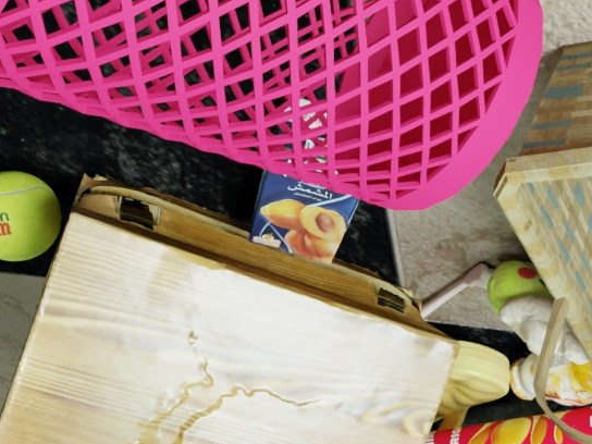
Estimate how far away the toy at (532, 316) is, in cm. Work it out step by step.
Edges: (501, 262), (562, 364)
True size ≈ 8.3 cm
Apparent size = √((562 - 501)² + (364 - 262)²) = 119 px
Focal length ≈ 1000 px
Depth = focal length × true size / apparent size = 1000 × 8.3 / 119 = 69.7 cm
